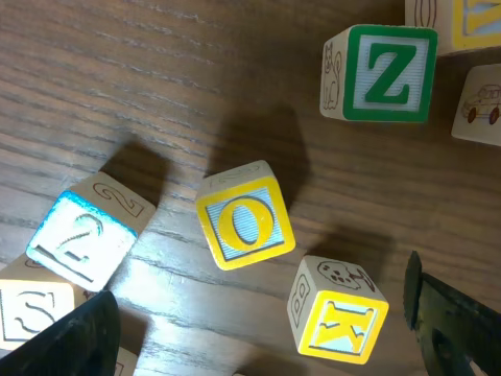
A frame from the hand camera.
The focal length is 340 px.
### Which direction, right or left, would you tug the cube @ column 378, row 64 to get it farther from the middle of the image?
Right.

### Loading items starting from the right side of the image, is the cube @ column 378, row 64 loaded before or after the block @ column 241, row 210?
Before.

